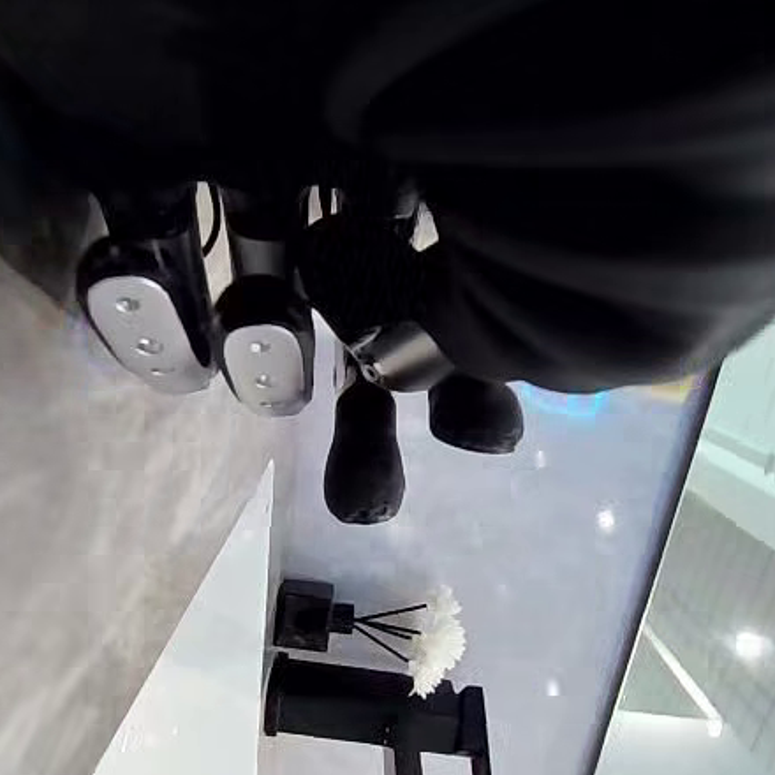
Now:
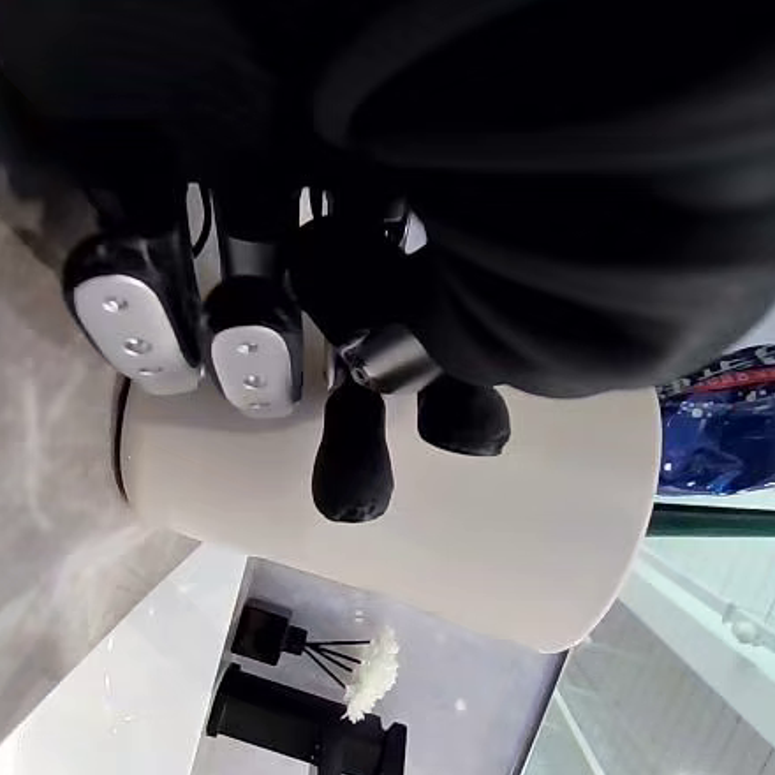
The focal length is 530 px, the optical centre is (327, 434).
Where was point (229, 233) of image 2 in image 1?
on the gripper
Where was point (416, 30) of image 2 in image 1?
on the gripper
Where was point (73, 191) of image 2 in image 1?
on the gripper
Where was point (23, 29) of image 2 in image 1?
on the gripper
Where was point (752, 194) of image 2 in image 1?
on the gripper
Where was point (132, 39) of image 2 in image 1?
on the gripper
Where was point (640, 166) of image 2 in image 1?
on the gripper
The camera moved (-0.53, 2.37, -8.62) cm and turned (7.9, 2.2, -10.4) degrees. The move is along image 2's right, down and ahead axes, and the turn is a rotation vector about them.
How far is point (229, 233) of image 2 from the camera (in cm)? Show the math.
Match in image 1: it moves with the camera, so can't triangulate
Depth: about 8.8 cm
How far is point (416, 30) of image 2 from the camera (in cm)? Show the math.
Match in image 1: it moves with the camera, so can't triangulate
Depth: about 4.4 cm
